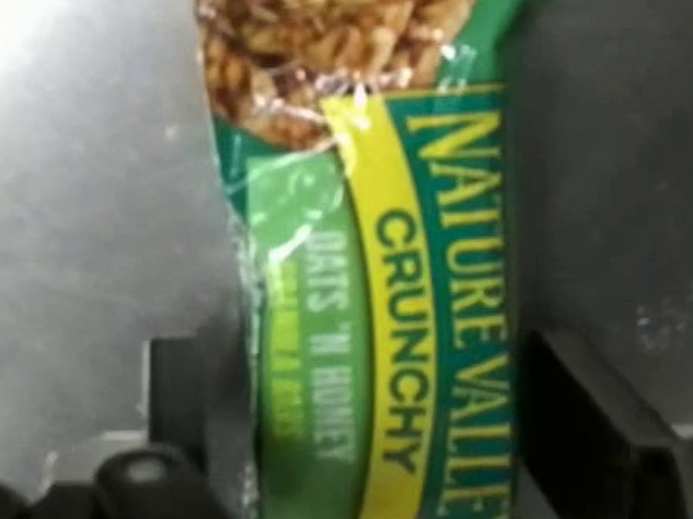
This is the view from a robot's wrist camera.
The point at <435, 418> sits 6.2 in from the camera.
Taking depth into account, the point at <304, 350> and the point at <144, 232> are 1.4 in apart.
The distance from the camera to the point at <352, 233> is 6.1 in.
From the viewpoint of this photo, the point at <304, 350> is 6.1 in away.
Looking through the camera, the point at <574, 22> is about 6.7 in away.
From the lens, the point at <338, 236> is about 6.1 in away.
The distance from the camera to the point at <144, 232> is 6.9 in.
